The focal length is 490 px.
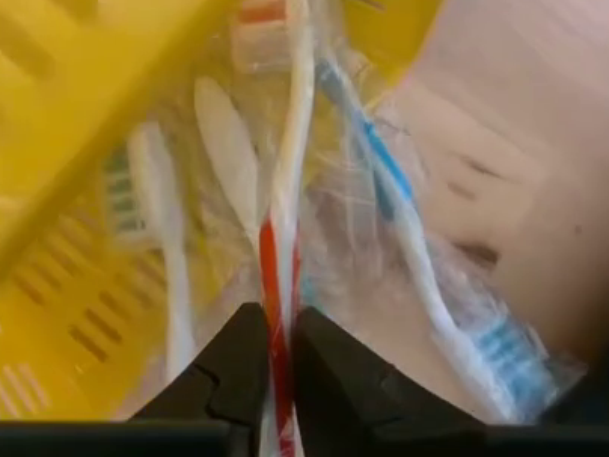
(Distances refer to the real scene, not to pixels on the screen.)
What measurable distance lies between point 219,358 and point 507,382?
117 mm

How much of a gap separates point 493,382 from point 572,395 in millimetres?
21

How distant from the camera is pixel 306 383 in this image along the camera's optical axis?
0.087m

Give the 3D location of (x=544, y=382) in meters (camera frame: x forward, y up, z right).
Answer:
(0.161, -0.048, 0.074)

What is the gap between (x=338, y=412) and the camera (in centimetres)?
7.1

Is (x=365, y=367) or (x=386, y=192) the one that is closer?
(x=365, y=367)

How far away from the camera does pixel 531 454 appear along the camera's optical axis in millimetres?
36

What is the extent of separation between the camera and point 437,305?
156 millimetres

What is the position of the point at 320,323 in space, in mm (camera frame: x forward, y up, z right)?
(94, -18, 3)

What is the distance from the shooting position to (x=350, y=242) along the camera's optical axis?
0.500 feet

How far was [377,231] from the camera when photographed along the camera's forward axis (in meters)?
0.153

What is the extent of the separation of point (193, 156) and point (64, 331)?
0.065m

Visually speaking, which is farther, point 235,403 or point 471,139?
point 471,139

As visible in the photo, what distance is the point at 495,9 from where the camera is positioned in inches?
6.24

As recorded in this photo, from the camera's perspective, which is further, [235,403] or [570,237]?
[570,237]

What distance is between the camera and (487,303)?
160 millimetres

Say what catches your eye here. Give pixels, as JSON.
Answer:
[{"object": "red-and-white toothbrush", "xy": [290, 163]}]

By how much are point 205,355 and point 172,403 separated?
1.6cm
